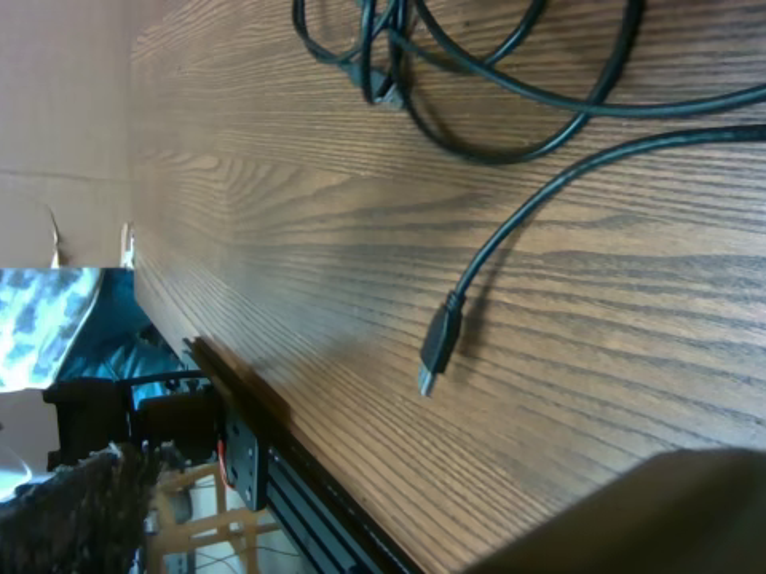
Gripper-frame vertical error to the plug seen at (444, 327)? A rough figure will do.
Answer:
It's 5 centimeters down.
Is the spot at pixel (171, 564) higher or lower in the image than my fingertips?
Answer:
In the image, the spot at pixel (171, 564) appears lower than the fingertips.
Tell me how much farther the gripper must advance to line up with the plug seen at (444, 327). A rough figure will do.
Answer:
Roughly 14 centimeters ahead of the tips.
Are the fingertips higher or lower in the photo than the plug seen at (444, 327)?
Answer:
In the photo, the fingertips appear lower than the plug seen at (444, 327).
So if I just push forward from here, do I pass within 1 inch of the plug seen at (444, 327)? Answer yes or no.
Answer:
No.
